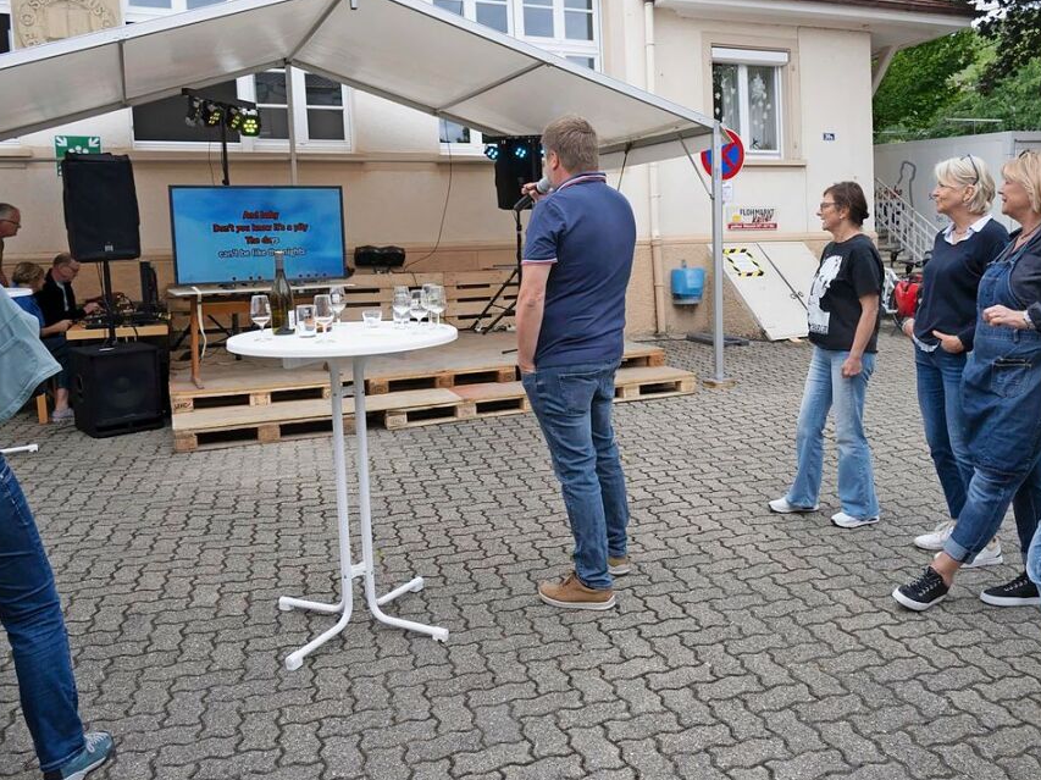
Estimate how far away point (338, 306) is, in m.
3.707
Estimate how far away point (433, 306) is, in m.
3.691
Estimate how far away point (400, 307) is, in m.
3.615
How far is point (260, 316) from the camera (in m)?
3.547
